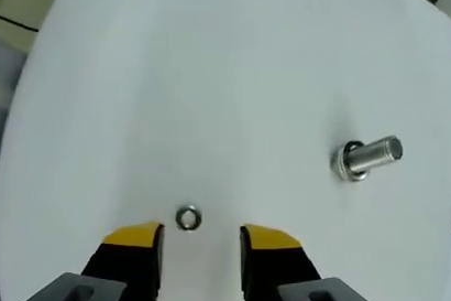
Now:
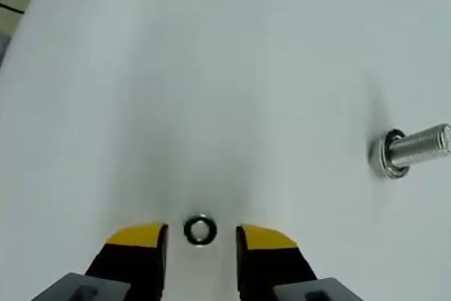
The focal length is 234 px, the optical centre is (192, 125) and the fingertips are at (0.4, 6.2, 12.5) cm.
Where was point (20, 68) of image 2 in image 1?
[38, 84]
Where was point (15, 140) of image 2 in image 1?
[35, 147]
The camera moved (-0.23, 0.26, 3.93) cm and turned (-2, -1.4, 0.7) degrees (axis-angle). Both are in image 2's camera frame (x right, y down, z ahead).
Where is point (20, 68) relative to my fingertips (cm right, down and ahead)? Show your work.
In image 1: (38, 84)
Lens distortion: too large to triangulate
Depth ~ 15.8 cm
Right of the camera ~ -14.9 cm
Down from the camera ~ -4.9 cm
From the fingertips = (right, down, depth) - fingertips = (-14.9, -4.9, 15.8) - (0.4, 6.2, 12.5) = (-15.3, -11.1, 3.3) cm
Between the fingers? no
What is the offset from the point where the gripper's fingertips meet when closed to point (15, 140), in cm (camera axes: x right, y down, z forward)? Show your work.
In image 1: (35, 147)
Lens distortion: too large to triangulate
Depth ~ 14.1 cm
Right of the camera ~ -13.4 cm
Down from the camera ~ 1.2 cm
From the fingertips = (right, down, depth) - fingertips = (-13.4, 1.2, 14.1) - (0.4, 6.2, 12.5) = (-13.8, -5.0, 1.6) cm
Between the fingers? no
